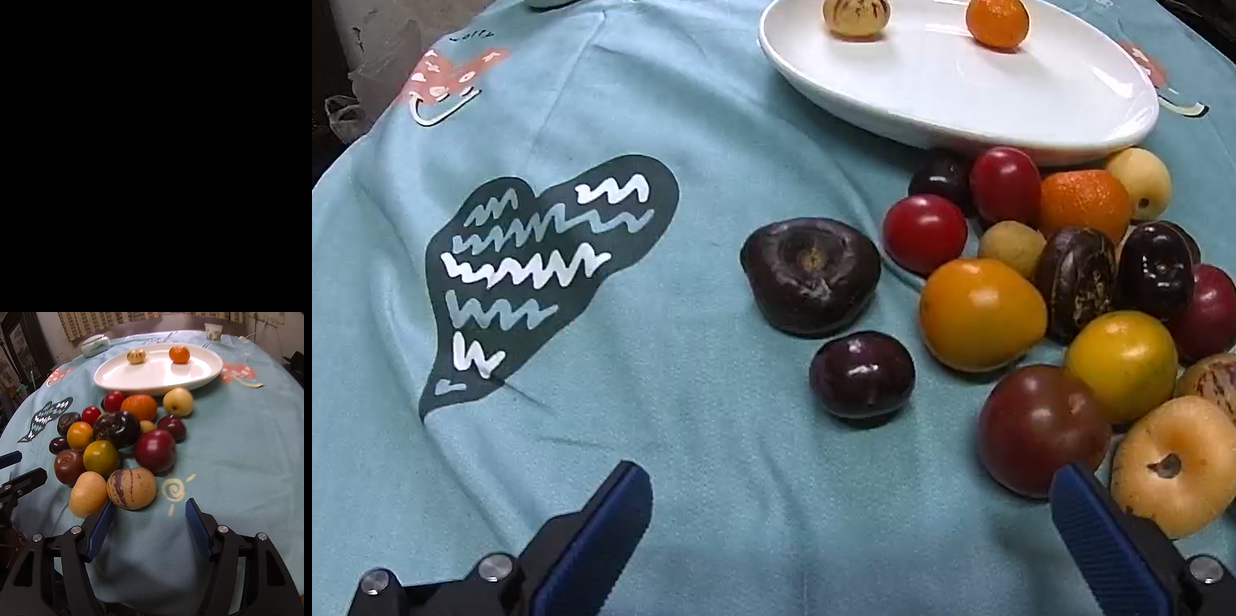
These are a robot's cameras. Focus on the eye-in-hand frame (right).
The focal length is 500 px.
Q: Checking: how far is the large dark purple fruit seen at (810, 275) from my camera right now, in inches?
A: Roughly 6.6 in.
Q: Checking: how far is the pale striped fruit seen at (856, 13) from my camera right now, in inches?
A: Roughly 11.0 in.
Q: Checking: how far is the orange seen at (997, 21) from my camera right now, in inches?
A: Roughly 11.4 in.
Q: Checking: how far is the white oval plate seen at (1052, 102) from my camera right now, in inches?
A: Roughly 10.8 in.
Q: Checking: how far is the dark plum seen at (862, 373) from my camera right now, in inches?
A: Roughly 5.7 in.
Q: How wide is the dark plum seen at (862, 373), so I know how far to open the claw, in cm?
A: 3.1 cm, roughly.
